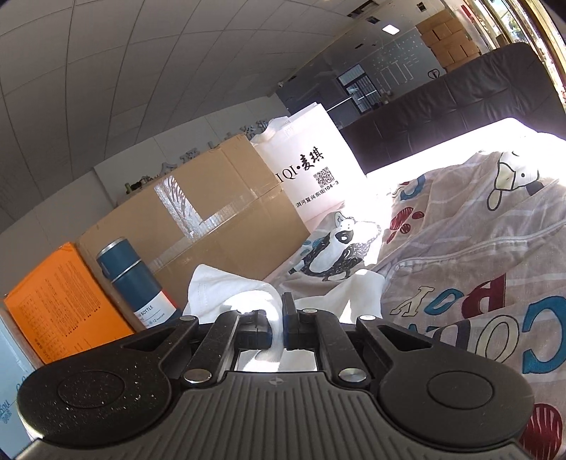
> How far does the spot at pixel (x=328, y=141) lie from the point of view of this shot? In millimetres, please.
Approximately 618 mm.
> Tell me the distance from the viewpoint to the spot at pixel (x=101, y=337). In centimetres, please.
36.7 cm.
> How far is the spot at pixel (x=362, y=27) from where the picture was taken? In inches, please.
Around 145.7 in.
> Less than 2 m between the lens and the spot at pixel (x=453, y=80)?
Yes.
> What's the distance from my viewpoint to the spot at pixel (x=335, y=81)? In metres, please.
Its depth is about 5.153 m.
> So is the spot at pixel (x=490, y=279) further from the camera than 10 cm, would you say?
Yes.
